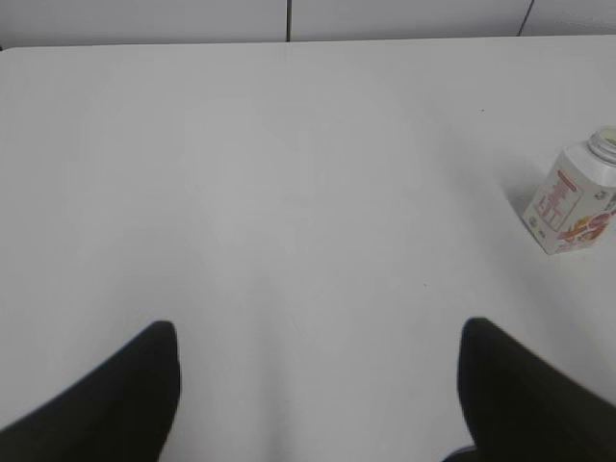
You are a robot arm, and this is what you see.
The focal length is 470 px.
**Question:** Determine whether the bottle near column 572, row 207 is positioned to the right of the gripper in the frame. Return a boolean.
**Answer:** True

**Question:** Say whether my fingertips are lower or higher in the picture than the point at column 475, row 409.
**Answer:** Higher

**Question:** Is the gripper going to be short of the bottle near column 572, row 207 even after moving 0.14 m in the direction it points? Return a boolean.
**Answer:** True

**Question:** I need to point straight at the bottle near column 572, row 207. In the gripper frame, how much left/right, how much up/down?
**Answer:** 0.183 m to the right, 0.040 m down

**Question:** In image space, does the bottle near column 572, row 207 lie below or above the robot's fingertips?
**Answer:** Above

